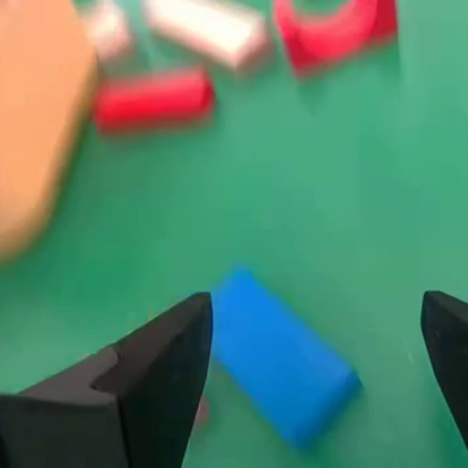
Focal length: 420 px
**Question:** Were the two exactly the same model, which would appear tinier in this gripper's view, the red block at pixel (161, 99) or the blue block at pixel (294, 376)?
**Answer:** the red block

**Question:** Nudging the red block at pixel (161, 99) sideways with fingers on its right side in the camera's view: away from the gripper or toward the gripper?
**Answer:** away from the gripper

**Question:** To move the red block at pixel (161, 99) to the centre of the picture, should it be slid right or left?
**Answer:** right

